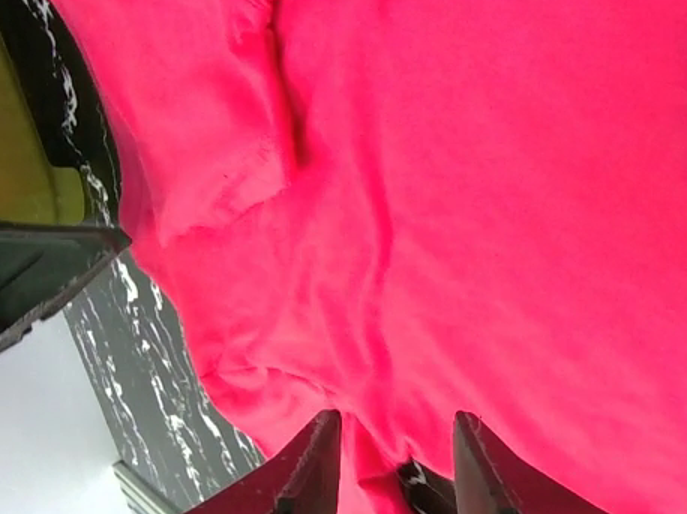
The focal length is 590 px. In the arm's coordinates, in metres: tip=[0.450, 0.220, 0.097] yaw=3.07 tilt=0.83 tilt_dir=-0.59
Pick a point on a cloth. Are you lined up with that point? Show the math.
Cloth: at (567, 212)
Going straight down, the gripper lands at: (565, 316)
Offset right in the picture ≈ -0.004 m
Offset up in the picture ≈ 0.037 m
Picture right, in the arm's axes = (cos(yaw), sin(yaw)) = (cos(3.07), sin(3.07)) = (-0.997, 0.072)
Picture up, in the arm's axes = (-sin(yaw), cos(yaw)) = (-0.072, -0.997)
Move = offset right × picture right + offset up × picture up = -0.004 × (-0.997, 0.072) + 0.037 × (-0.072, -0.997) = (0.001, -0.037) m
New position = tip + move = (0.450, 0.220) + (0.001, -0.037) = (0.451, 0.183) m
Distance to move = √(0.001² + (-0.037)²) = 0.037 m
Lined up (within 0.02 m)? 0.037 ≥ 0.02, so no
